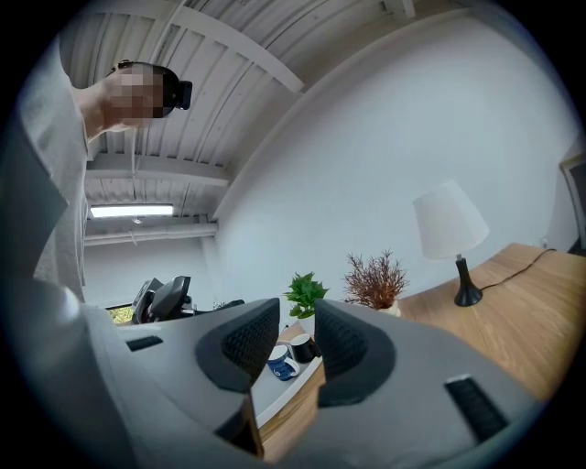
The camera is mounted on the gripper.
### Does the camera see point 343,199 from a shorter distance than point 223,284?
yes

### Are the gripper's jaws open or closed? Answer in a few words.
Open, with a gap between them

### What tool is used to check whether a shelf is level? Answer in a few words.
A spirit level

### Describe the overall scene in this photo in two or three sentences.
A wide-angle view looks past a pair of grey and black gripper jaws toward a wooden surface holding household items, set against a plain white wall. A person wearing a device on their head leans in from the left. Above them is a white ceiling with metal panels and beams.

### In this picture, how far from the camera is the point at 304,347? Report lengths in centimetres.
36.3

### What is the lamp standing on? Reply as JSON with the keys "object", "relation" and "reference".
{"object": "lamp", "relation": "on", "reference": "wooden table"}

